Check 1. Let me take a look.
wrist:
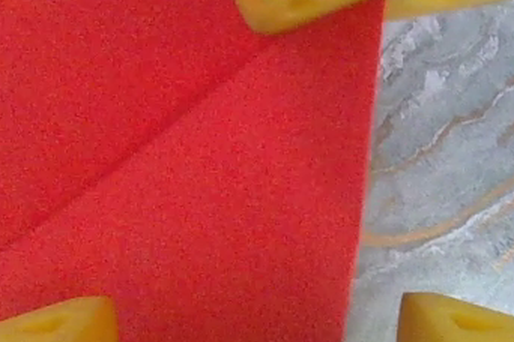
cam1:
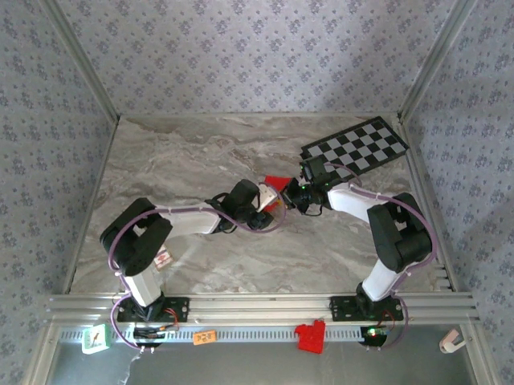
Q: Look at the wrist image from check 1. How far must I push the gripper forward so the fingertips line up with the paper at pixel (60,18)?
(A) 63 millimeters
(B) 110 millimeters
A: A
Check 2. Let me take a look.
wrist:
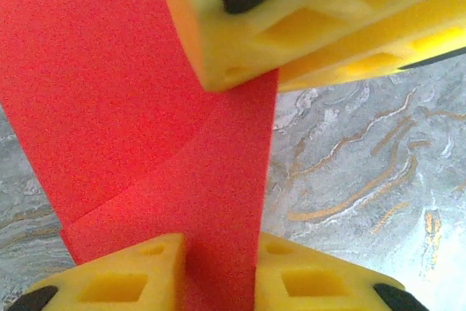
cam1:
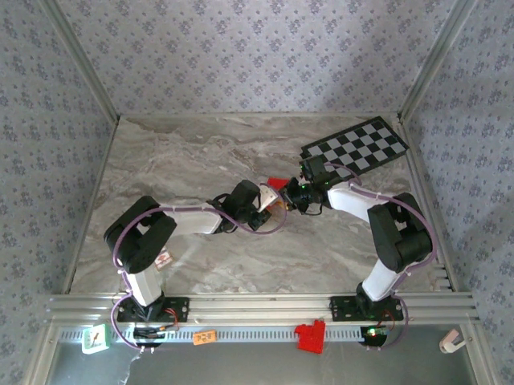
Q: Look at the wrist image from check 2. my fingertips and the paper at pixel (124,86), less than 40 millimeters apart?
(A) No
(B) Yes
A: A
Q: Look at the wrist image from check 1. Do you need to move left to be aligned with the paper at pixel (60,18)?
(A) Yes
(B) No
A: A
